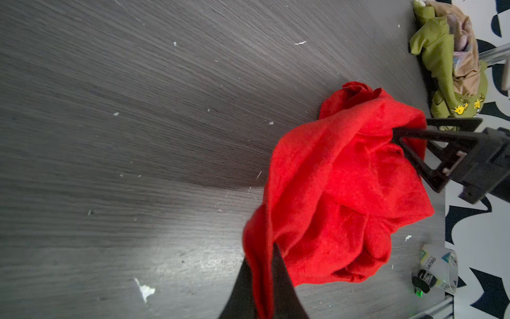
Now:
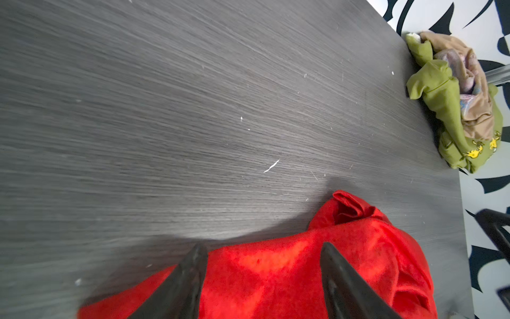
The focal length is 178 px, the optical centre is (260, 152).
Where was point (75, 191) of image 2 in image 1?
out of view
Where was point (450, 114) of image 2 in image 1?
[443, 68]
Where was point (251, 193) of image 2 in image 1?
[285, 52]
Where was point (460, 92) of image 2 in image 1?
[455, 49]
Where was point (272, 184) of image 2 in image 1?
[299, 54]
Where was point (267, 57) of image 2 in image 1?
out of view
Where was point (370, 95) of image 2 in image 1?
[378, 33]
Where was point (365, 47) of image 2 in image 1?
out of view
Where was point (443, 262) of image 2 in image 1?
hidden
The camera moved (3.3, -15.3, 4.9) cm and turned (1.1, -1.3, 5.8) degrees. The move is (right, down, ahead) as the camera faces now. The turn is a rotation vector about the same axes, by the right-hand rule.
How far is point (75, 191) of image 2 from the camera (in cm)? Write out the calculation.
Same point in image 1: out of view, so can't triangulate
Depth by eye ≈ 11.2 cm
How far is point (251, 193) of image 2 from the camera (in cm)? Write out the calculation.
Same point in image 1: (285, 52)
Lens distortion: small, but non-square pixels can throw off triangulation
Depth by eye ≈ 17.6 cm
